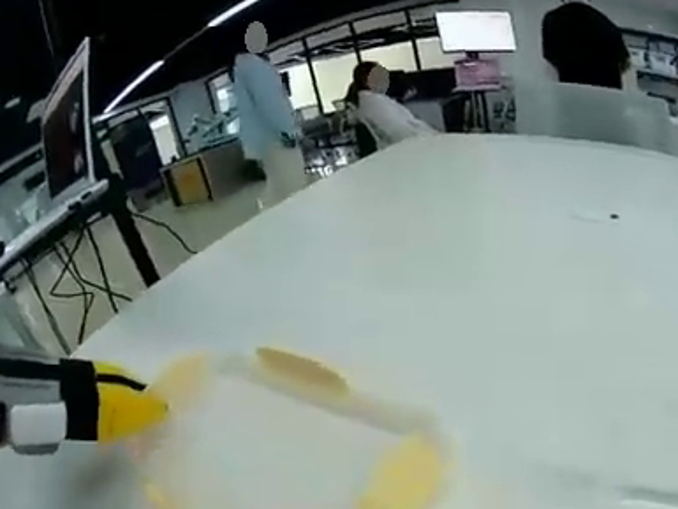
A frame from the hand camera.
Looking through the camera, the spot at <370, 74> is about 84.0 inches away.
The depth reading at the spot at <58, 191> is 21.3 inches.
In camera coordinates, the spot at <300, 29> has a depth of 200.3 inches.
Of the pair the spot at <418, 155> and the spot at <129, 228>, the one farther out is the spot at <418, 155>.
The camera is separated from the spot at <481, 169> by 22.9 inches.
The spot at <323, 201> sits 22.5 inches from the camera.
